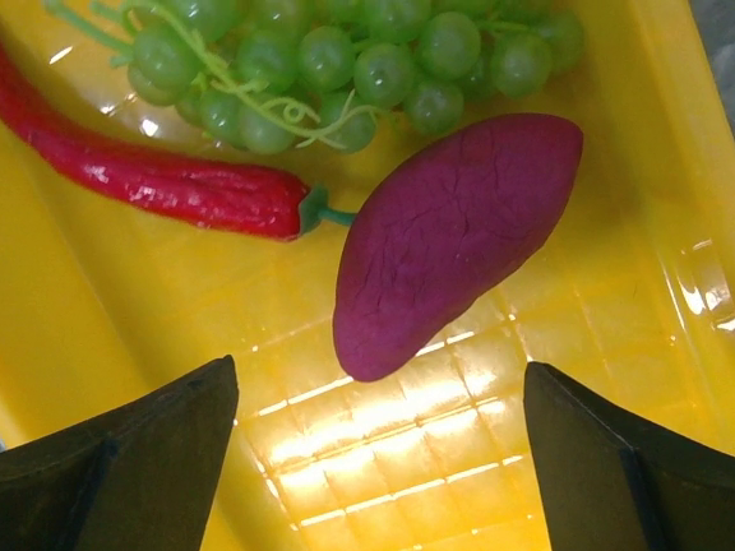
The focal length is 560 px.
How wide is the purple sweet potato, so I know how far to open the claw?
Something like 4.6 cm.

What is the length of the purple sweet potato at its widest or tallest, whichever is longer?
9.7 cm or so.

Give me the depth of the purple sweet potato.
Around 15.7 cm.

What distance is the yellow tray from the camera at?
Looks like 23.4 cm.

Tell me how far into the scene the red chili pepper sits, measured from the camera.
It's about 18.7 cm away.

